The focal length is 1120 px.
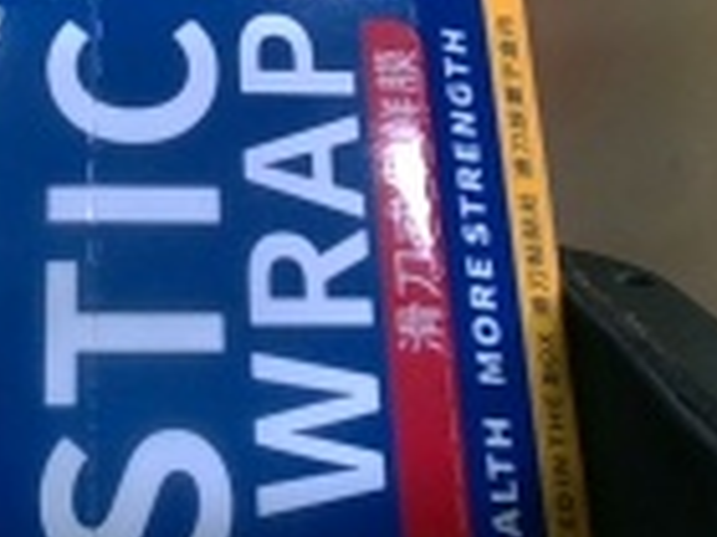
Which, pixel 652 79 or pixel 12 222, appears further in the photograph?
pixel 652 79

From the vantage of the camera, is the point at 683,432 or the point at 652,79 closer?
the point at 683,432

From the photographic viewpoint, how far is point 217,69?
0.088m

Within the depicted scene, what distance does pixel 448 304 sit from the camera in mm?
90

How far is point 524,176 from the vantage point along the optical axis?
0.307 ft

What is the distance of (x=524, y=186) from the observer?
0.306 ft

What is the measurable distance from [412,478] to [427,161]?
25 mm

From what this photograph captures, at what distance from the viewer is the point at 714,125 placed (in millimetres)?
107

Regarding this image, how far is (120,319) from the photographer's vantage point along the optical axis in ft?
0.270

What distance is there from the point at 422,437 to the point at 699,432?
1.9 cm

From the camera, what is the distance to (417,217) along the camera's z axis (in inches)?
3.55

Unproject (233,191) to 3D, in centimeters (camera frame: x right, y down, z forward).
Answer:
(-1.0, -0.6, 8.7)

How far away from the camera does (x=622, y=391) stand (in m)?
0.087

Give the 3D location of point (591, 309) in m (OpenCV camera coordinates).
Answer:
(0.017, 0.003, 0.091)

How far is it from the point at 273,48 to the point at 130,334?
2.6cm

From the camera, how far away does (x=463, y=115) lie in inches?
3.66

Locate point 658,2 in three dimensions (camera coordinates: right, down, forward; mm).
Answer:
(28, -25, 113)

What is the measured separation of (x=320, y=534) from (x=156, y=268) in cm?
2.3

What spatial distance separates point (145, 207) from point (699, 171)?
5.1 cm

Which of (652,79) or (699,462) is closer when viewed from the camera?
(699,462)
